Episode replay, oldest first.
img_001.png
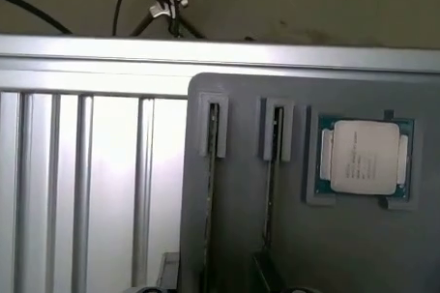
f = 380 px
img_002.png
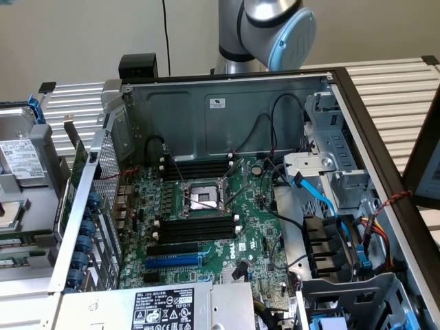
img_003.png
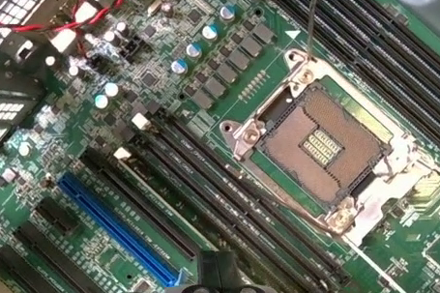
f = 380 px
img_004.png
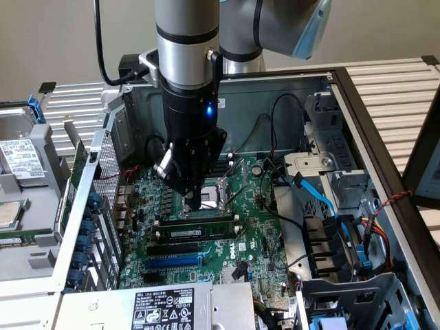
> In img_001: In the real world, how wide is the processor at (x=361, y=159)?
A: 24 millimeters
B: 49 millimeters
B: 49 millimeters
